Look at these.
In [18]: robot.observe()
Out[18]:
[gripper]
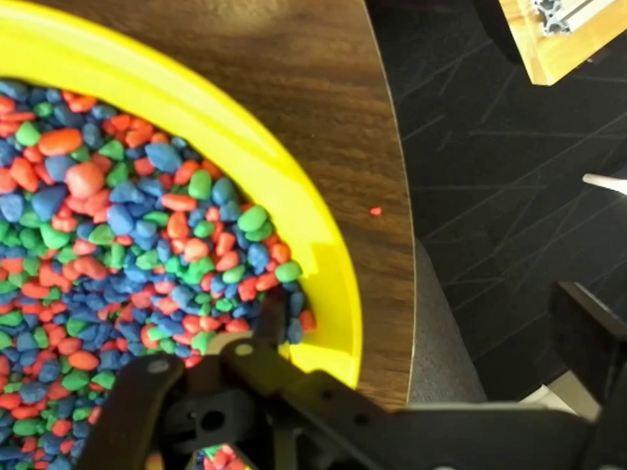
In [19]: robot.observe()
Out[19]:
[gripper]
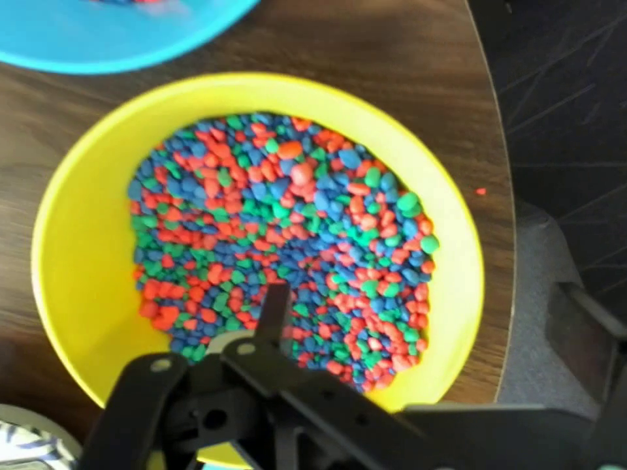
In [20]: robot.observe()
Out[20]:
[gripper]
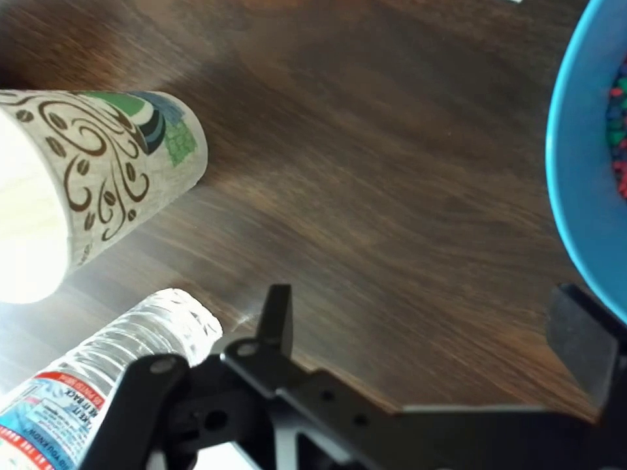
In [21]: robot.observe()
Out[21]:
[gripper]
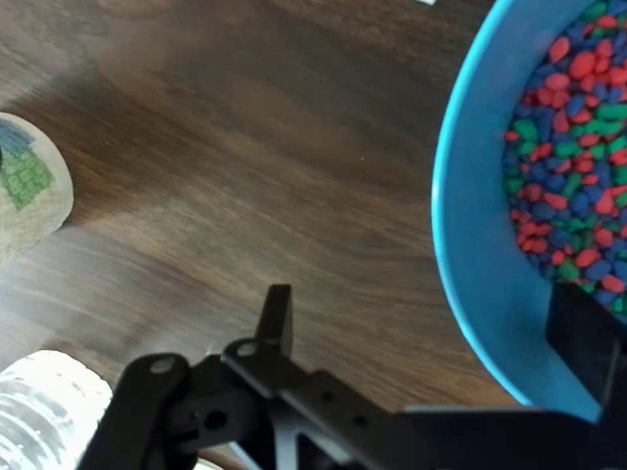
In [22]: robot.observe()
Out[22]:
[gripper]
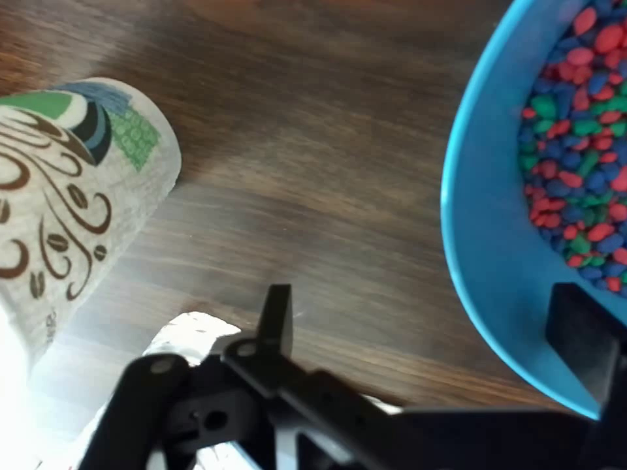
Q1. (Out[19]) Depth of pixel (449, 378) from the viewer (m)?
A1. about 0.21 m

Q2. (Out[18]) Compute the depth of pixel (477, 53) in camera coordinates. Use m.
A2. about 1.22 m

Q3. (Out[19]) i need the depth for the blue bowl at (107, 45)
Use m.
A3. about 0.16 m

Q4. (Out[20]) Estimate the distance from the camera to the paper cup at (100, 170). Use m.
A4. about 0.19 m

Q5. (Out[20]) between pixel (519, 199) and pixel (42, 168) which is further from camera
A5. pixel (519, 199)

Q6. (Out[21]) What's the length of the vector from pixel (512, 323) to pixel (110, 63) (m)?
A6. about 0.18 m

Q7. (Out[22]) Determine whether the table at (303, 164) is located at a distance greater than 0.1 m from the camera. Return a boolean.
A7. true

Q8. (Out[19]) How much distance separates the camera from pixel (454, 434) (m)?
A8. about 0.09 m

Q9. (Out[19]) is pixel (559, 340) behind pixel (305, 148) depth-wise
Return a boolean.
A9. false

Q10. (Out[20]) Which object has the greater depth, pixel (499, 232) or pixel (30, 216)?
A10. pixel (499, 232)

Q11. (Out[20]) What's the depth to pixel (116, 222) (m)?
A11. about 0.21 m

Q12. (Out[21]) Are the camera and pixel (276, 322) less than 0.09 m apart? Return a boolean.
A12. false

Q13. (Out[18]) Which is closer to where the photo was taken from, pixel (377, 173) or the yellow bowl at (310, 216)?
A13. the yellow bowl at (310, 216)

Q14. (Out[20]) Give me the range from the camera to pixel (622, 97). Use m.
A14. about 0.19 m

